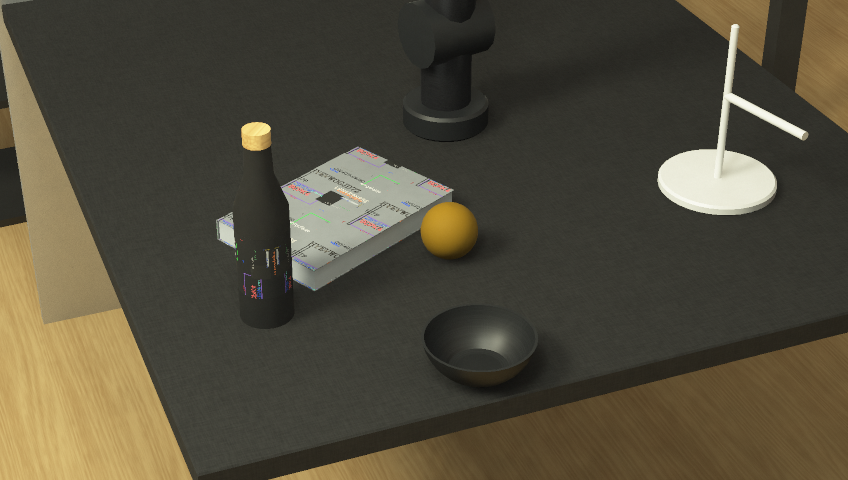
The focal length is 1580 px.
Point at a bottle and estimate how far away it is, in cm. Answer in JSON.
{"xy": [262, 236], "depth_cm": 165.9}
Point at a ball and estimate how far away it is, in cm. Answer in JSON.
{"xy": [449, 230], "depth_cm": 179.7}
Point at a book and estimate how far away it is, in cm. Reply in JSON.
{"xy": [349, 213], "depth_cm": 187.2}
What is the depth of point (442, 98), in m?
2.07
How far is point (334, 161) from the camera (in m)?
1.98
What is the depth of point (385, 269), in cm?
182.2
